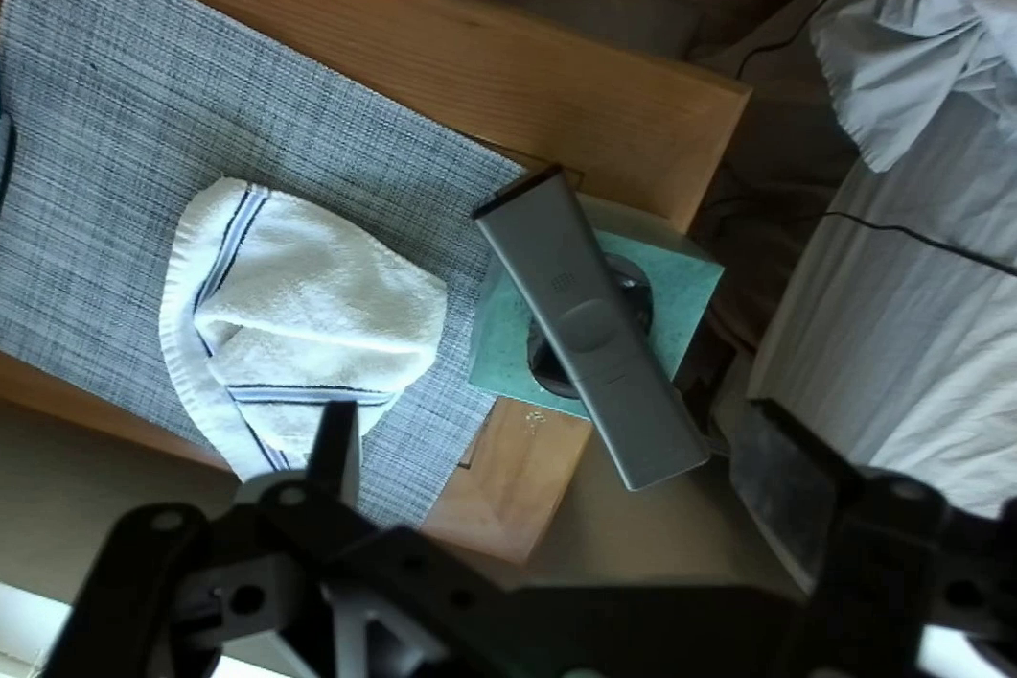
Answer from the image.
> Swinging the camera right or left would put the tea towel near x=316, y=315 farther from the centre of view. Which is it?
Right
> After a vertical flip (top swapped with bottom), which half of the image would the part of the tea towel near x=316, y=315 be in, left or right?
Left
